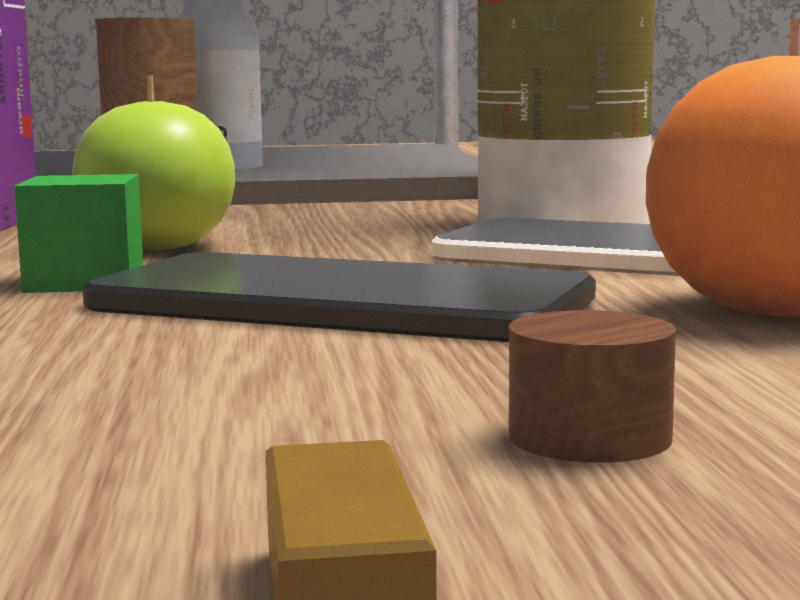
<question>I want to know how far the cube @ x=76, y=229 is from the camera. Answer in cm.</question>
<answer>40.7</answer>
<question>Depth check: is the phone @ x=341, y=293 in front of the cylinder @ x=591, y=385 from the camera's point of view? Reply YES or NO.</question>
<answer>NO</answer>
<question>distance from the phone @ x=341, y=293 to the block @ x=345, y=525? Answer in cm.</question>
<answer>20.5</answer>
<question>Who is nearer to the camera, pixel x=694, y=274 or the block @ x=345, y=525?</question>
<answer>block @ x=345, y=525</answer>
